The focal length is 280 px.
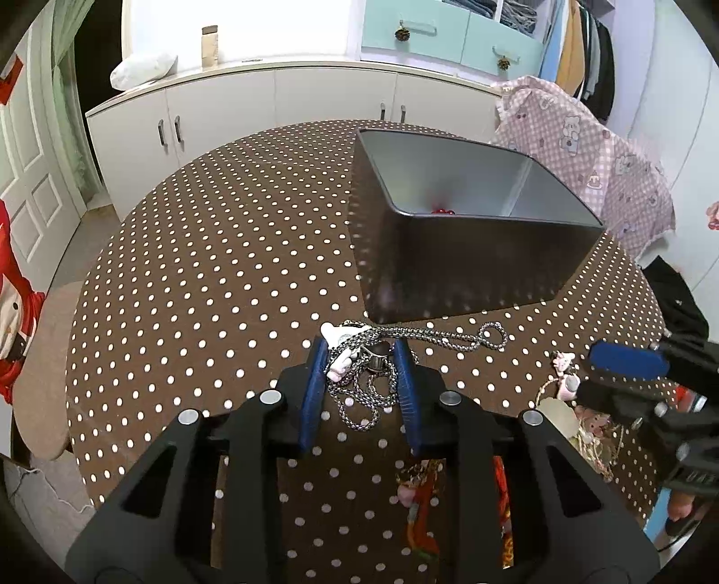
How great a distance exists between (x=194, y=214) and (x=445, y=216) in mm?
187

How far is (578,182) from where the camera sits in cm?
59.1

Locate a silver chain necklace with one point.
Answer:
(367, 357)

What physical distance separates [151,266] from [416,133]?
194 millimetres

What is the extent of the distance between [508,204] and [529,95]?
0.896 m

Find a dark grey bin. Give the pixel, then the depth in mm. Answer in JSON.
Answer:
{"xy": [454, 224], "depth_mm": 96}

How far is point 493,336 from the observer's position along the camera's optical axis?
14.1 centimetres

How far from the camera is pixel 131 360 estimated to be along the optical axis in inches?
4.10

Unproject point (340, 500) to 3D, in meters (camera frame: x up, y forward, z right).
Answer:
(-0.086, 0.082, -0.008)

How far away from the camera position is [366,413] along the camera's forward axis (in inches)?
4.27

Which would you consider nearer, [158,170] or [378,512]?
[378,512]

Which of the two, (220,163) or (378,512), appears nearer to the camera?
(378,512)

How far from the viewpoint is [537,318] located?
5.97 inches

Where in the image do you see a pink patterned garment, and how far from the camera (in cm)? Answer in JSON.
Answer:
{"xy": [579, 157], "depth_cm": 56.1}

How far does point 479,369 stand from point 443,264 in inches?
2.35

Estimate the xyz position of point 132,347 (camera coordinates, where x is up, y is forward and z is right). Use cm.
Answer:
(-3.7, 10.9, -12.4)

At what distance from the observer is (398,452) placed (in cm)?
9.7

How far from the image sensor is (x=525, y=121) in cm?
74.5

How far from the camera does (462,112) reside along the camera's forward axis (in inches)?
31.56

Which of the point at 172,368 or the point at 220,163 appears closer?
the point at 172,368
